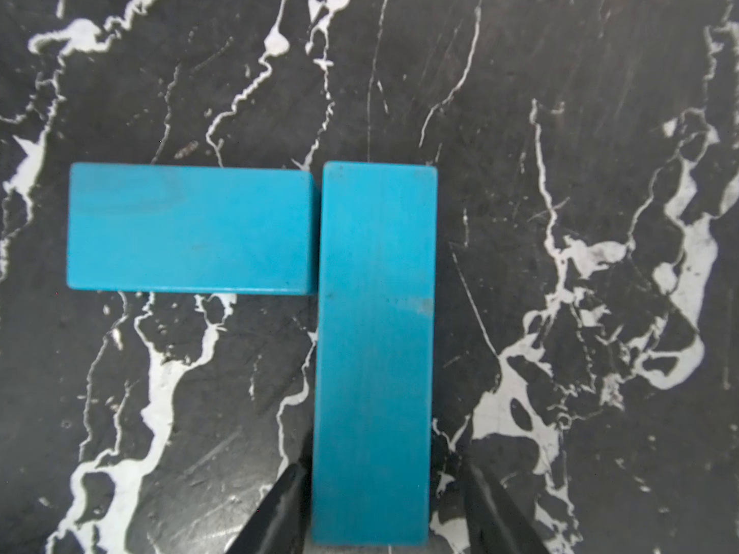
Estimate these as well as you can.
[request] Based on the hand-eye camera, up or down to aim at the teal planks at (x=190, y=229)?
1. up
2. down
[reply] 1
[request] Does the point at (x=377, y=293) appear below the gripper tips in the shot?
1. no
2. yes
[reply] 1
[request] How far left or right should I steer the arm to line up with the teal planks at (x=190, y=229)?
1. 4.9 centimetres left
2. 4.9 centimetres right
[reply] 1
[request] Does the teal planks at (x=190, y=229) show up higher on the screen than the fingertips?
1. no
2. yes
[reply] 2
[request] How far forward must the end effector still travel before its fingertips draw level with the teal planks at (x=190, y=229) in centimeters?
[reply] 1.6 centimetres
